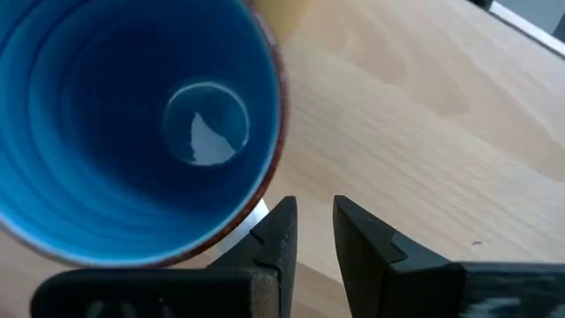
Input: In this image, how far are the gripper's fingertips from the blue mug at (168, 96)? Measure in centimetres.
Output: The Euclidean distance from the gripper fingertips to the blue mug at (168, 96) is 11.4 cm.
